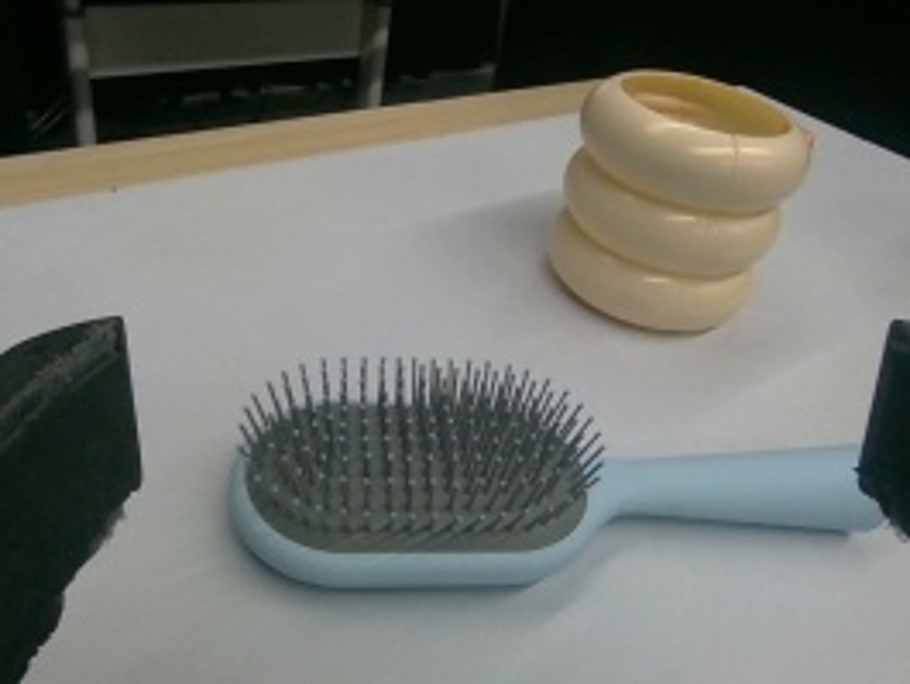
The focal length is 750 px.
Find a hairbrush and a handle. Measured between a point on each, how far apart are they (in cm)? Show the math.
Hairbrush: at (424, 476), depth ≈ 22.6 cm
Handle: at (784, 489), depth ≈ 25.6 cm
Gap across the image ≈ 12.5 cm
Depth gap = 25.6 − 22.6 = 3.0 cm
Distance = √(gap across the image² + depth gap²) = √(12.5² + 3.0²) = 12.9 cm
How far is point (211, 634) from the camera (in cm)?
20.6
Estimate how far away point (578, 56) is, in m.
1.625
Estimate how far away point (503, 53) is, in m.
1.840
